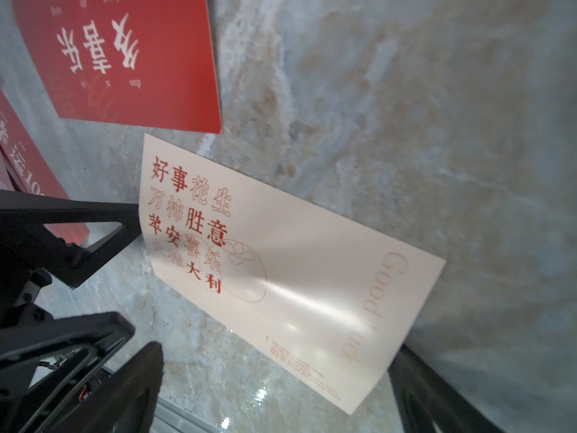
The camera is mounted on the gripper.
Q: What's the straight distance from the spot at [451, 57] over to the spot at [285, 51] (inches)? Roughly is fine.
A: Close to 2in.
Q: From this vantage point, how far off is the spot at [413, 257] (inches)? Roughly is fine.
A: 3in, roughly.
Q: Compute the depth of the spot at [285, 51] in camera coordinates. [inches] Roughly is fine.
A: The depth is 3in.
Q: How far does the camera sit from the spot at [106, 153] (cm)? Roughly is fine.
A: It's about 15cm away.
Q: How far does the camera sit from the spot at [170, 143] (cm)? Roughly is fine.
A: Somewhere near 12cm.
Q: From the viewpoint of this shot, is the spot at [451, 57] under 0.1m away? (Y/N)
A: Y
